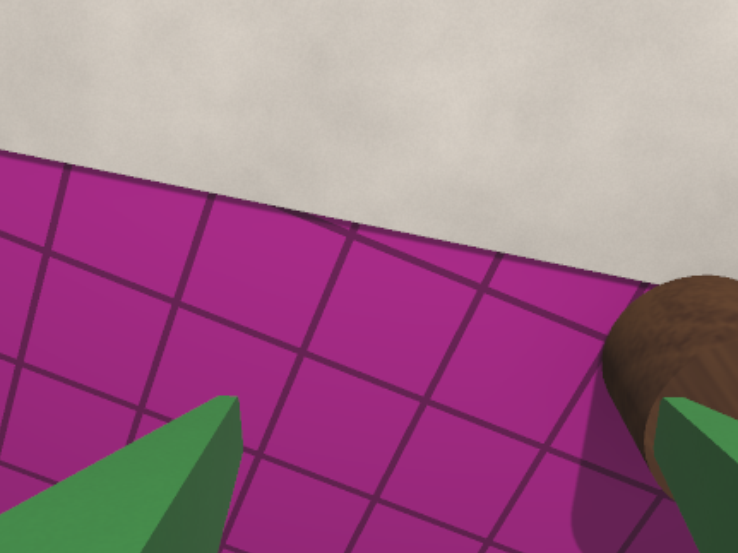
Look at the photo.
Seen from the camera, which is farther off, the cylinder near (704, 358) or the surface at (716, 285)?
surface at (716, 285)
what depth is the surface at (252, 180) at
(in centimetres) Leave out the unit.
21.2
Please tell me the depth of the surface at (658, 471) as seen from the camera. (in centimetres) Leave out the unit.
19.0
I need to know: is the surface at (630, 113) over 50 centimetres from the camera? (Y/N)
N
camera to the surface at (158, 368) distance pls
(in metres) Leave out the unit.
0.242
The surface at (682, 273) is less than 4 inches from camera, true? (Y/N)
N
